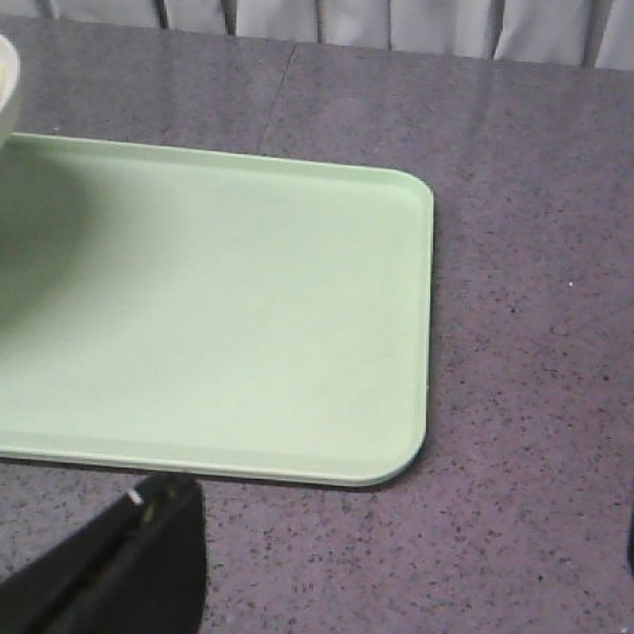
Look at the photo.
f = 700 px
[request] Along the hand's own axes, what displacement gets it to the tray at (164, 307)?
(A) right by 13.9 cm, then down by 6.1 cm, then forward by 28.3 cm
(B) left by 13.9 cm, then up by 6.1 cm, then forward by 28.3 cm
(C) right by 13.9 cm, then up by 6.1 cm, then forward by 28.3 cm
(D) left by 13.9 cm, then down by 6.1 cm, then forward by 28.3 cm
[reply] D
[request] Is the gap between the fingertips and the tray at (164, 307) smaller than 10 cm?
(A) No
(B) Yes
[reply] A
